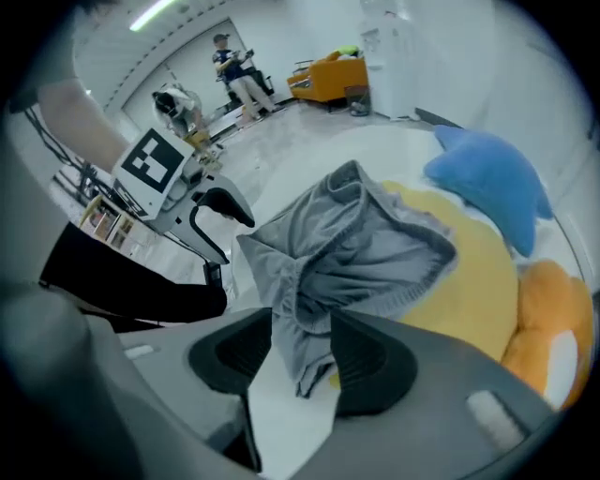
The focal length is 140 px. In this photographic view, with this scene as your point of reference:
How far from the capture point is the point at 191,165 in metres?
0.13

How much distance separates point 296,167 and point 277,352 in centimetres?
37.5

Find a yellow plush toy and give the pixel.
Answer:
[468, 272]

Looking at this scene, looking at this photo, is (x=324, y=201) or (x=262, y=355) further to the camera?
(x=324, y=201)

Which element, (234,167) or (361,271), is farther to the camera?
(234,167)

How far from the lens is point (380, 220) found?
0.580 ft

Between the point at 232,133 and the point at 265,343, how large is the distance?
126.52 inches

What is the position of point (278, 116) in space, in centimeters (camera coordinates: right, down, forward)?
(-33.7, -188.5, 177.1)

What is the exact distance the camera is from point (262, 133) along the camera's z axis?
1.47 m

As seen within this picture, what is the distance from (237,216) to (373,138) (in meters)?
0.39

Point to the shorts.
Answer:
(306, 318)

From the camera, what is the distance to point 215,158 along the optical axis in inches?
46.99

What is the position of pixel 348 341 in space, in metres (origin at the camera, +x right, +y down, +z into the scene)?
(0.027, 0.057, 0.068)

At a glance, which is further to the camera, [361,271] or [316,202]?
[316,202]

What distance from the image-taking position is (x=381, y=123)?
2.781 feet

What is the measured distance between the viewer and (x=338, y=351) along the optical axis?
0.248ft

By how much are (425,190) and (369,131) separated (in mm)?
256

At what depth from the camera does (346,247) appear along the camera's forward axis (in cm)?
17.4

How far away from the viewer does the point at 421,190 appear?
0.20 m
